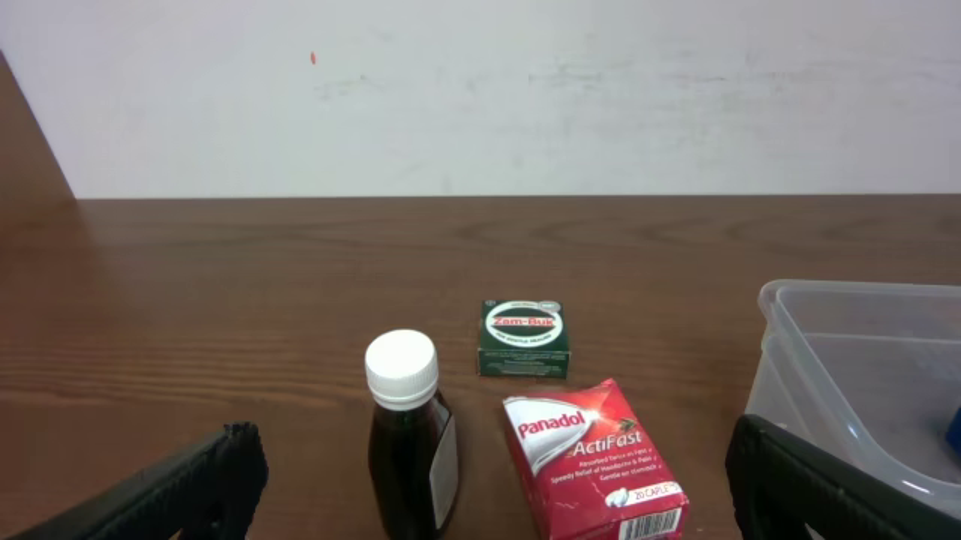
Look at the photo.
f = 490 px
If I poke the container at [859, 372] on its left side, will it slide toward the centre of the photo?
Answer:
No.
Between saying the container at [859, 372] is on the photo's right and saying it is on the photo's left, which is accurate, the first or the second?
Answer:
The first.
